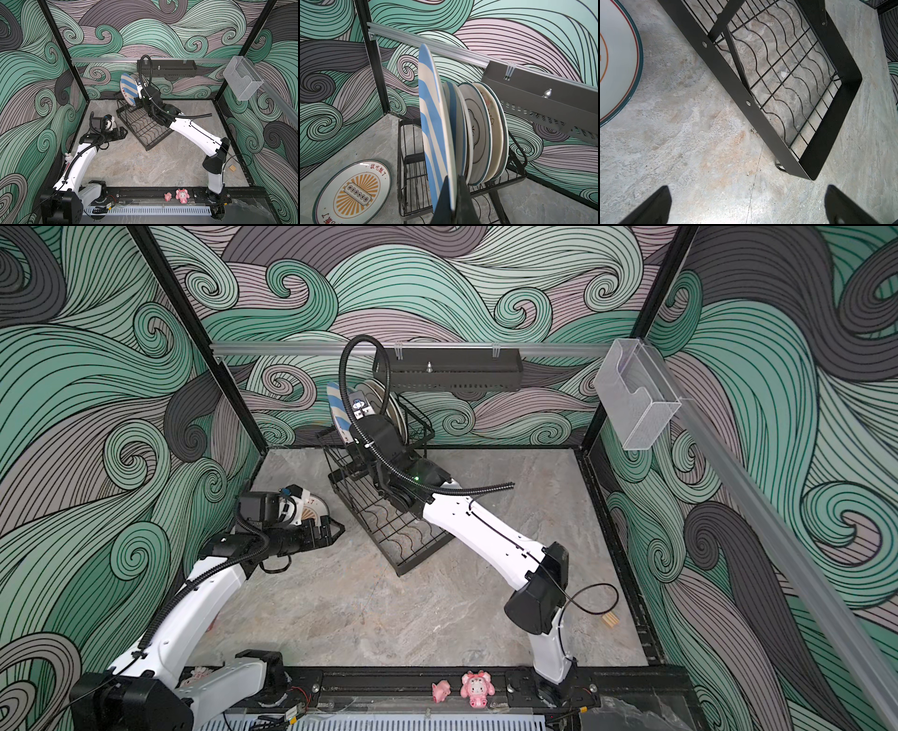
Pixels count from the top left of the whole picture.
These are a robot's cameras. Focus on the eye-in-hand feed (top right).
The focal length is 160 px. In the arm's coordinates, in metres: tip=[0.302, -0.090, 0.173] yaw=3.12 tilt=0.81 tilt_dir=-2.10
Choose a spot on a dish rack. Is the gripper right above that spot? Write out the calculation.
Dish rack: at (725, 73)
Where the gripper would land: (695, 161)
Error right in the image ≈ 0.024 m
Error up in the image ≈ 0.112 m
Image right, in the arm's axes = (cos(yaw), sin(yaw)) = (cos(3.12), sin(3.12)) = (-1.000, 0.022)
Image up, in the arm's axes = (-sin(yaw), cos(yaw)) = (-0.022, -1.000)
Move = error right * image right + error up * image up = 0.024 * (-1.000, 0.022) + 0.112 * (-0.022, -1.000) = (-0.026, -0.111) m
Target = tip + move = (0.302, -0.090) + (-0.026, -0.111) = (0.276, -0.201) m
Length of the move = sqrt((-0.026)^2 + (-0.111)^2) = 0.114 m
Lined up (within 0.02 m)? 0.114 >= 0.02, so no
